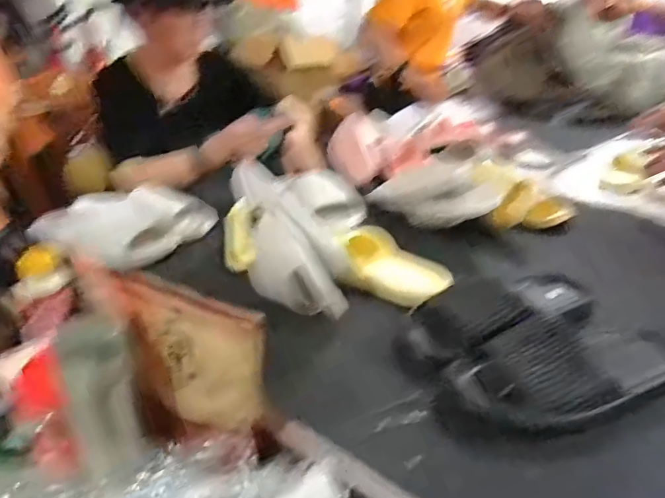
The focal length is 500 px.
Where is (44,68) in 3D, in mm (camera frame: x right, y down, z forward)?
(-1360, -854, 2376)

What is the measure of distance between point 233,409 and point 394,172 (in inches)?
31.09

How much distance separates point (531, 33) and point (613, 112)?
415 mm

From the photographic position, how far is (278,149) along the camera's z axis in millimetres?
1090

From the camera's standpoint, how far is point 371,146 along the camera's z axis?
1149 mm

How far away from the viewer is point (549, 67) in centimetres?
184.3

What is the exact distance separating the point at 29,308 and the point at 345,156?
80.0 cm

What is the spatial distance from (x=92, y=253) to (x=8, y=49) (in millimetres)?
2084

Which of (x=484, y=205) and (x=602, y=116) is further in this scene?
(x=602, y=116)

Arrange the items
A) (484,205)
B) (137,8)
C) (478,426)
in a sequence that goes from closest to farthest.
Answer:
1. (478,426)
2. (484,205)
3. (137,8)

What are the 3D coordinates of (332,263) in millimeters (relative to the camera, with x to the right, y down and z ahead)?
(0, 19, 676)

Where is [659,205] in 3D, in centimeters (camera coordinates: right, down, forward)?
(66.9, -9.0, 103.0)

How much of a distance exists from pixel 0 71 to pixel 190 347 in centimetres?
82.8

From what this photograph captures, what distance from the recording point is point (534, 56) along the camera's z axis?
1.867 metres

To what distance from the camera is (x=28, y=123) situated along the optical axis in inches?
56.27

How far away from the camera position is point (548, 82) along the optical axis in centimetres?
187.2

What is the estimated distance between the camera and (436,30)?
1747 mm

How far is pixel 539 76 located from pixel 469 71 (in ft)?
1.011

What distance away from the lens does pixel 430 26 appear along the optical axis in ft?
5.756

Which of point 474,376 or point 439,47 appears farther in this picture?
point 439,47

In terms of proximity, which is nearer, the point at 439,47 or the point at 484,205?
the point at 484,205

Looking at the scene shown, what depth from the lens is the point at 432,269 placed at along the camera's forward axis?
0.720 m

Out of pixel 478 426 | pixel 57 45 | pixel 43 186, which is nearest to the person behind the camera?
pixel 478 426
